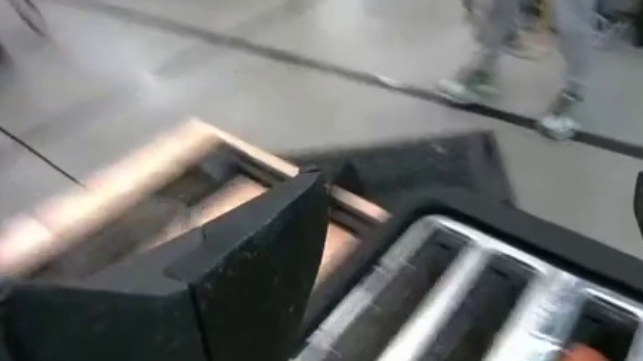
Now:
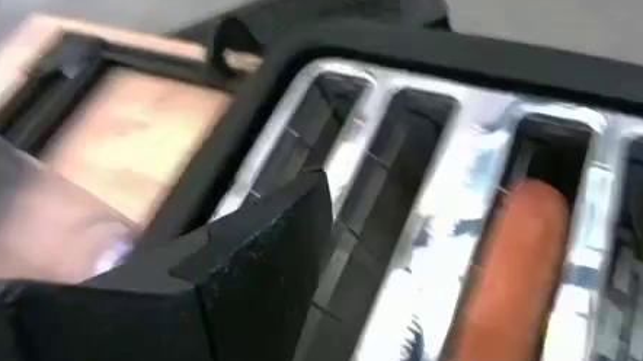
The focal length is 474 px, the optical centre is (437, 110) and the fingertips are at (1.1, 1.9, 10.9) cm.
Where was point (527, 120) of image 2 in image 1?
[590, 300]
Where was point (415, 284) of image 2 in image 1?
out of view
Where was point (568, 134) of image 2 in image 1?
[620, 320]
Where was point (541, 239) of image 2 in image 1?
out of view
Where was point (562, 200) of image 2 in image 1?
out of view
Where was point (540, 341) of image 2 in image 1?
out of view
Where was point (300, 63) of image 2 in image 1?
[418, 215]
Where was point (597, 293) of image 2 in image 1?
out of view
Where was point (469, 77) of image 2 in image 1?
[550, 256]
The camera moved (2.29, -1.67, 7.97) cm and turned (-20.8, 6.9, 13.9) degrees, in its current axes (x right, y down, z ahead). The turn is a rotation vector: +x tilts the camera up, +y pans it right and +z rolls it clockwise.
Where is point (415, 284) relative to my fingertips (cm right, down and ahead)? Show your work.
Match in image 1: out of view, so can't triangulate
Estimated depth ≈ 16.9 cm
Right of the camera = (x - centre x) · depth / focal length = (415 - 437) · 16.9 / 474 = -0.8 cm
Down from the camera = (y - centre y) · depth / focal length = (284 - 110) · 16.9 / 474 = 6.2 cm
Offset = (right, down, depth) - fingertips = (-0.8, 6.2, 16.9) - (1.1, 1.9, 10.9) = (-1.9, 4.3, 6.0) cm
Would closing now pinch that exact spot? no
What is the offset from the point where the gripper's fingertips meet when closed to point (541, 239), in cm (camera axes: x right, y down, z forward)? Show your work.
Match in image 1: out of view, so can't triangulate
Estimated depth ≈ 15.1 cm
Right of the camera = (x - centre x) · depth / focal length = (541 - 437) · 15.1 / 474 = 3.3 cm
Down from the camera = (y - centre y) · depth / focal length = (239 - 110) · 15.1 / 474 = 4.1 cm
Offset = (right, down, depth) - fingertips = (3.3, 4.1, 15.1) - (1.1, 1.9, 10.9) = (2.2, 2.2, 4.2) cm
Would closing now pinch that exact spot? no
